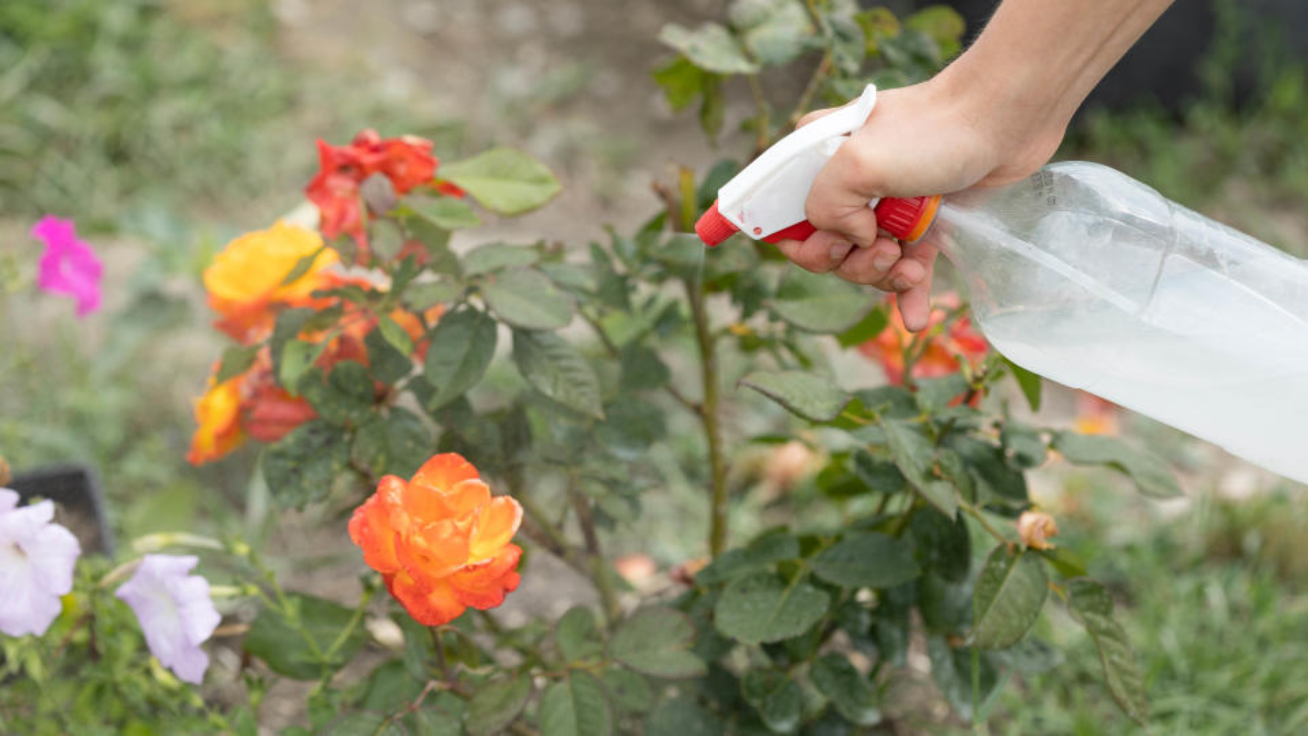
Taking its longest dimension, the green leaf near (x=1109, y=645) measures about 7 cm.
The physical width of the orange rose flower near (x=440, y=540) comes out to 7 cm.
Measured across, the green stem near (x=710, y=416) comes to 1 cm.
